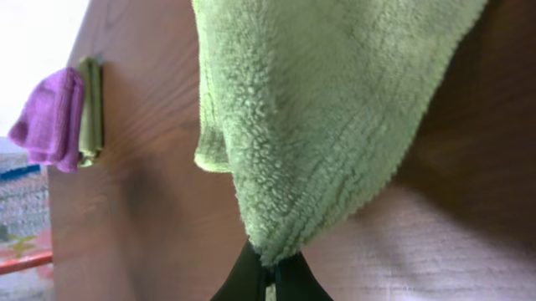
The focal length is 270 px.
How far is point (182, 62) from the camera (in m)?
0.250
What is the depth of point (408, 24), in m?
0.107
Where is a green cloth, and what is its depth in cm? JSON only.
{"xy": [90, 142], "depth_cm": 40.1}
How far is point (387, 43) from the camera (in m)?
0.109
